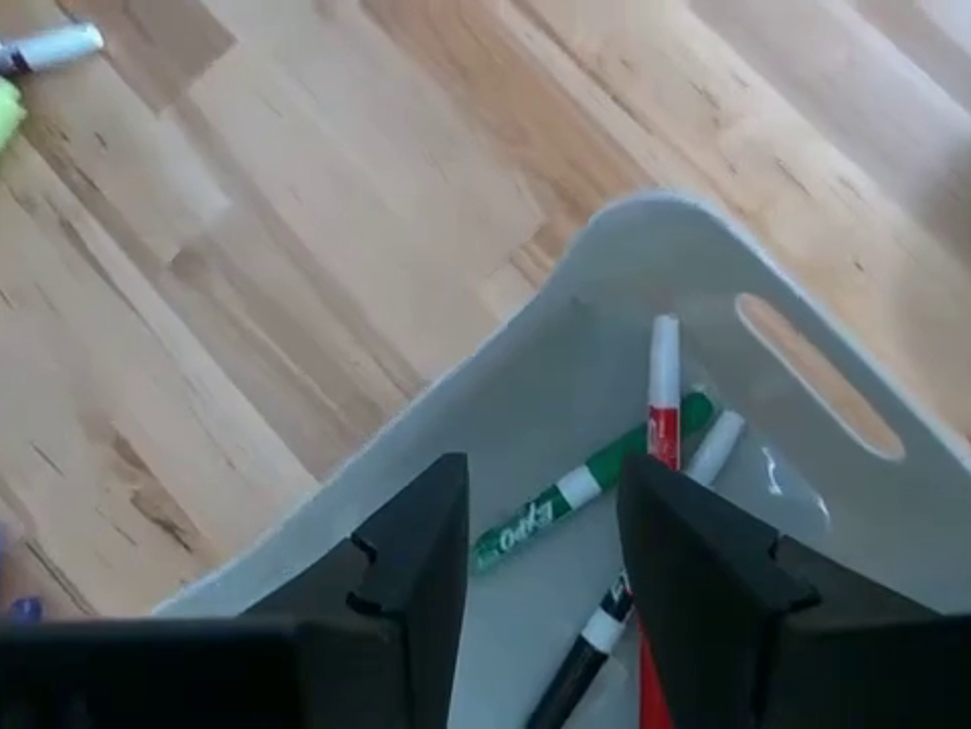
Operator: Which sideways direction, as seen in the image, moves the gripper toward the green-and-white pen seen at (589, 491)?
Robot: right
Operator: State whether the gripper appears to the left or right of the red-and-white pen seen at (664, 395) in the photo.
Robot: left
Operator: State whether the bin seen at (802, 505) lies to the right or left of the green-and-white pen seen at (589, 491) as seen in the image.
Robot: right
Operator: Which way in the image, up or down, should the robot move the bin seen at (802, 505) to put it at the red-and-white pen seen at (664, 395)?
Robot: up
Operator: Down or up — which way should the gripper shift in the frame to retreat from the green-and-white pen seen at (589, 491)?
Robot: up
